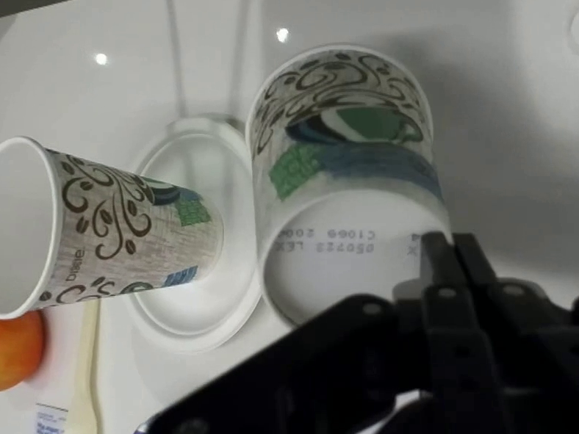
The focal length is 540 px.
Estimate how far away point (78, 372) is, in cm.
41.3
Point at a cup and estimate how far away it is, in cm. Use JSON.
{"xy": [87, 232], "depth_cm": 25.8}
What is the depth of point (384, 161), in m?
0.169
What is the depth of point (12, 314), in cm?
25.6
